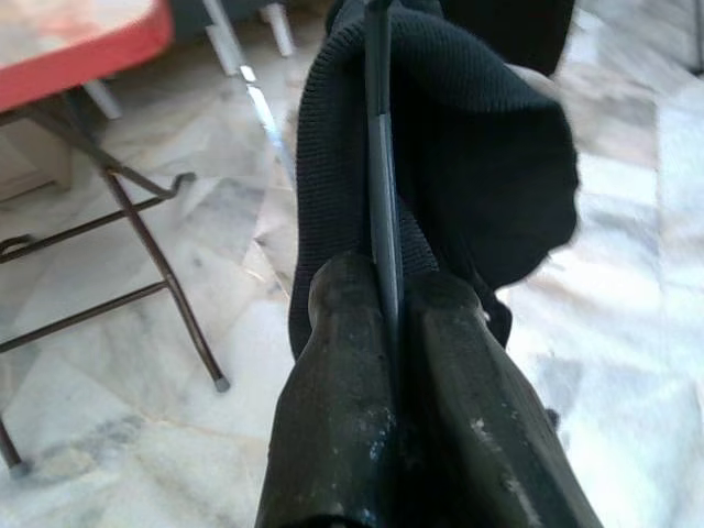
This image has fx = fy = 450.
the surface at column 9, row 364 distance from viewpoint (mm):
987
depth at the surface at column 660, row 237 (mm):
929
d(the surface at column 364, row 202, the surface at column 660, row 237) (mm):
1041
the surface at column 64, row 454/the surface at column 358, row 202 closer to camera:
surface at column 358, row 202
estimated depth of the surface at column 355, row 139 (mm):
98
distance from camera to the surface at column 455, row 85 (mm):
98
